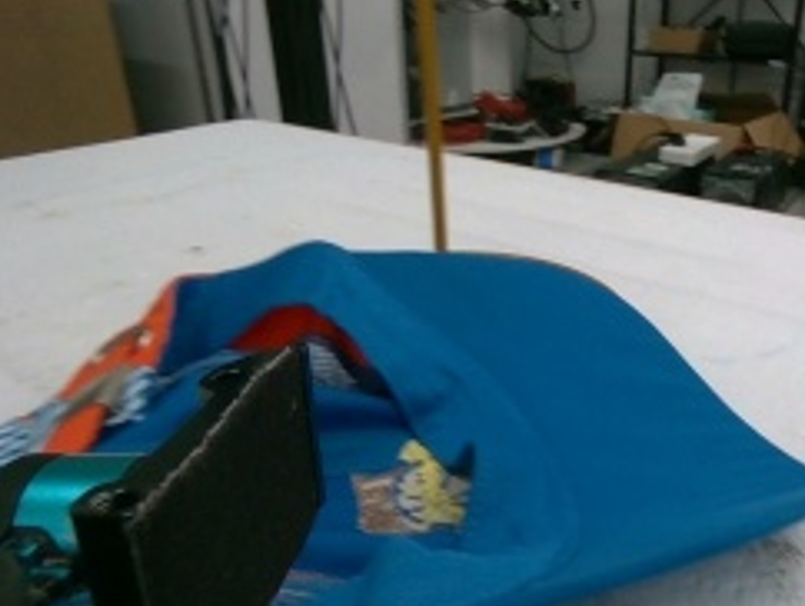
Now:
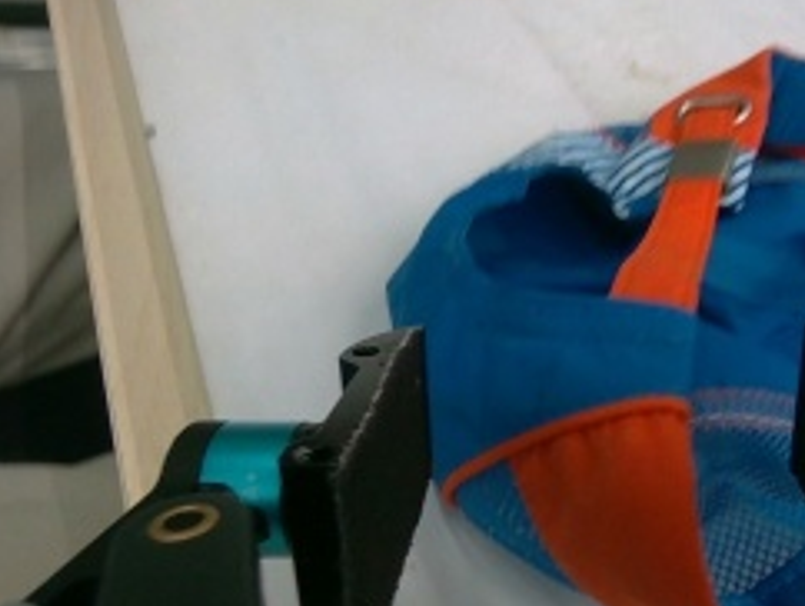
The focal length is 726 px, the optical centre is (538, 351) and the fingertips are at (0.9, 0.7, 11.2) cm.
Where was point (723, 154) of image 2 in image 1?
[107, 381]
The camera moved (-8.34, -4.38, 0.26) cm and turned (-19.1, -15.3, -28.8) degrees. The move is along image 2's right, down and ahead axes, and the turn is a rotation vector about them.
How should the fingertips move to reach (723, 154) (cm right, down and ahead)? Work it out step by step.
In image 1: (107, 381)
Lens distortion: small
Corrected for the turn = (107, 381) rotated by (19.1, 15.3, 28.8) degrees = (404, -12)
Disparity in x = 404 - 723 = -319 px
Pixels from centre = 404 - 538 = -134 px
Depth = (focal length · move right - pixels from centre · move ahead) / disparity = (726 · (-8.34) - (-134) · 0.26) / (-319) = (-6054.84 - (-34.84)) / (-319) = -6020 / (-319) = 18.9 cm
Right of the camera = (x - centre x) · depth / focal length = (723 - 538) · 18.9 / 726 = 4.8 cm
Down from the camera = (y - centre y) · depth / focal length = (154 - 351) · 18.9 / 726 = -5.1 cm
From the fingertips = (right, down, depth) - fingertips = (4.8, -5.1, 18.9) - (0.9, 0.7, 11.2) = (3.9, -5.8, 7.7) cm
If I closed now, would that point be between the fingertips? no
